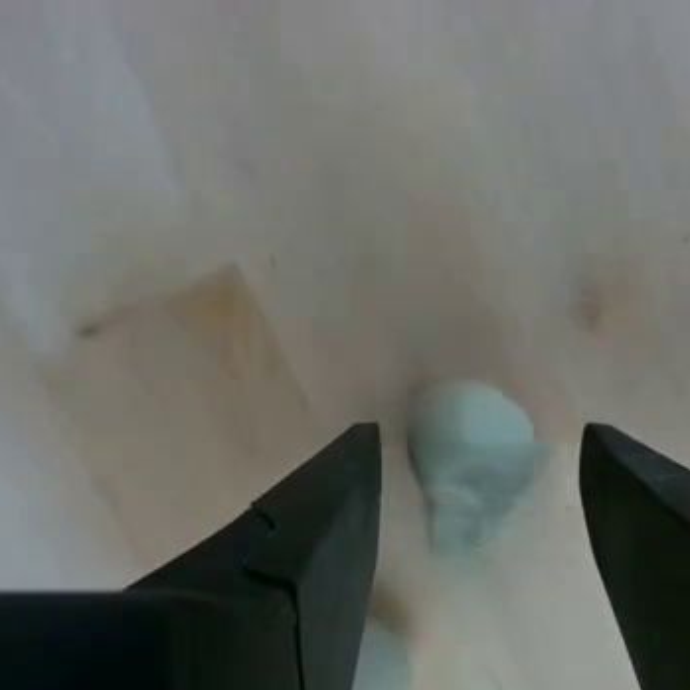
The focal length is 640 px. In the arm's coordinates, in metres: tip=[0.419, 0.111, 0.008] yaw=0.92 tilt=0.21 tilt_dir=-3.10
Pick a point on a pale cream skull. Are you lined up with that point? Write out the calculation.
Pale cream skull: pixel (469, 465)
Spot straight below the gripper: (497, 451)
Offset right in the picture ≈ -0.005 m
Offset up in the picture ≈ -0.004 m
Picture right, in the arm's axes = (cos(yaw), sin(yaw)) = (cos(0.92), sin(0.92)) = (0.606, 0.796)
Picture up, in the arm's axes = (-sin(yaw), cos(yaw)) = (-0.796, 0.606)
Move = offset right × picture right + offset up × picture up = -0.005 × (0.606, 0.796) + (-0.004) × (-0.796, 0.606) = (0.000, -0.006) m
Target = tip + move = (0.419, 0.111) + (0.000, -0.006) = (0.419, 0.105) m
Distance to move = √(0.000² + (-0.006)²) = 0.006 m
Lined up (within 0.02 m)? 0.006 < 0.02, so yes
